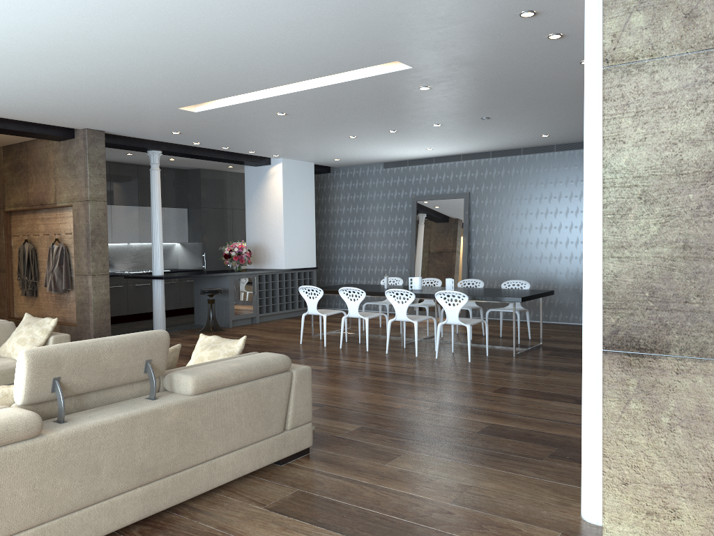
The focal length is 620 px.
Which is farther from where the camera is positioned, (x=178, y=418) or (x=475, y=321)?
(x=475, y=321)

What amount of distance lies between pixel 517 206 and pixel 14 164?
816 cm

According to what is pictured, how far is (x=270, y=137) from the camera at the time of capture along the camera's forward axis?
30.2 feet

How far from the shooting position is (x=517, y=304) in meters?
8.86

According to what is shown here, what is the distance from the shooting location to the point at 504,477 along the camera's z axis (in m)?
3.66

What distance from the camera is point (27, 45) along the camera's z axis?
16.0ft

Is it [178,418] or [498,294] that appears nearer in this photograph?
[178,418]

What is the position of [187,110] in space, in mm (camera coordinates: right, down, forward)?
(-2001, -1861, 7318)

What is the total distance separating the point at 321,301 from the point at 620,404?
11.3 meters

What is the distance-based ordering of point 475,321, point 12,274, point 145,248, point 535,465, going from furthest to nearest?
point 145,248, point 12,274, point 475,321, point 535,465

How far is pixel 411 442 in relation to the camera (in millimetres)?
4326

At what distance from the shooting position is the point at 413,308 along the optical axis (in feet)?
38.7

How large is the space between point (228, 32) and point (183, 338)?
5729 mm

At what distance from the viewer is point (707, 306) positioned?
6.65ft

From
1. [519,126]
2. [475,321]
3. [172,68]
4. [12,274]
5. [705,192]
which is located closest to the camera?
[705,192]

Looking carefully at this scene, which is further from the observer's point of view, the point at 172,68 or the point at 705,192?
the point at 172,68

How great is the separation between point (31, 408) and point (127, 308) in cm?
895

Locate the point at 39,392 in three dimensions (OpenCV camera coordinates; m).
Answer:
(-1.46, 0.57, 2.84)

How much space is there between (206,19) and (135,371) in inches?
101

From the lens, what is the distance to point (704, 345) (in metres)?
2.04

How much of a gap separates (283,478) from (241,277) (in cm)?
725

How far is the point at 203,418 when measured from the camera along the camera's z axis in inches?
133

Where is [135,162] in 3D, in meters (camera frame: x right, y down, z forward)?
(-4.19, -2.00, 11.71)
